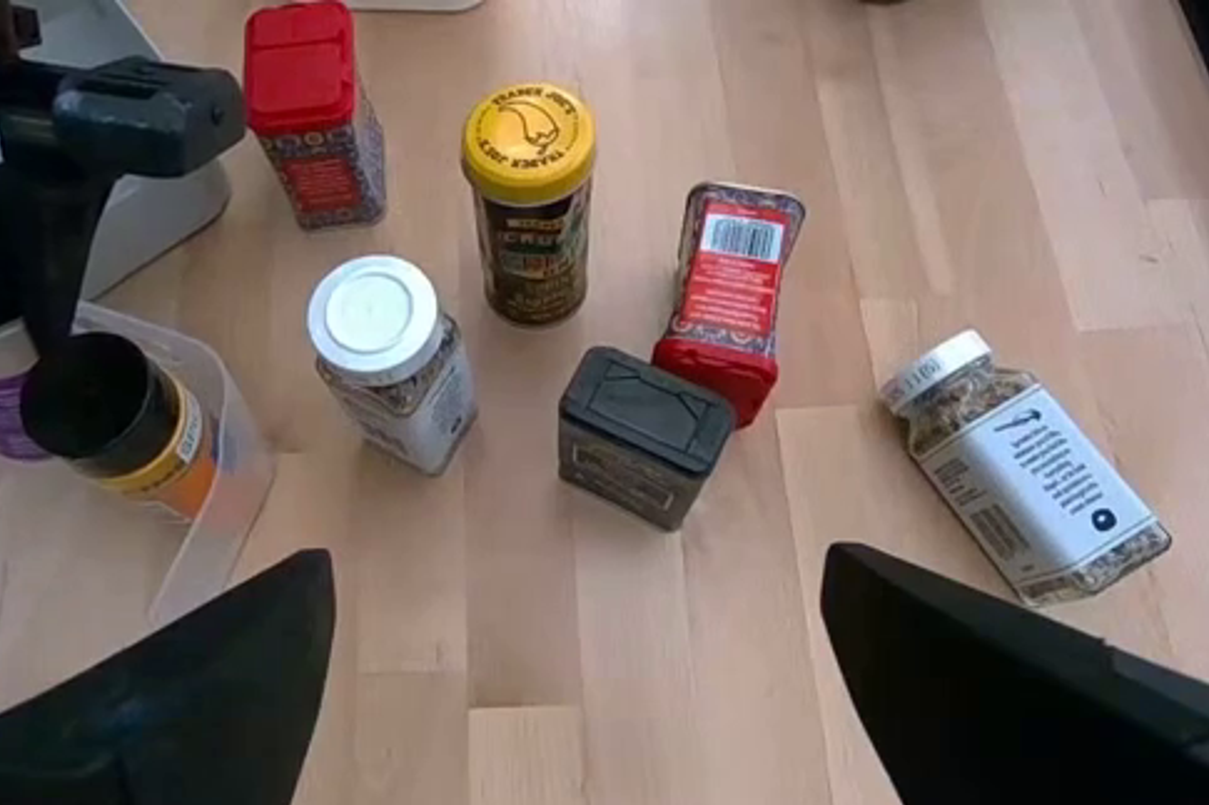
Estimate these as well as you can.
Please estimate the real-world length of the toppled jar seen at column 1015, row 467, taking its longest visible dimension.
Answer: 10.6 cm
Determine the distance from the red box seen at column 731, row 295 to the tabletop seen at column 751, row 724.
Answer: 17.0 cm
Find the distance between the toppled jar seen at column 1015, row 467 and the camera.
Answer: 30.5 cm
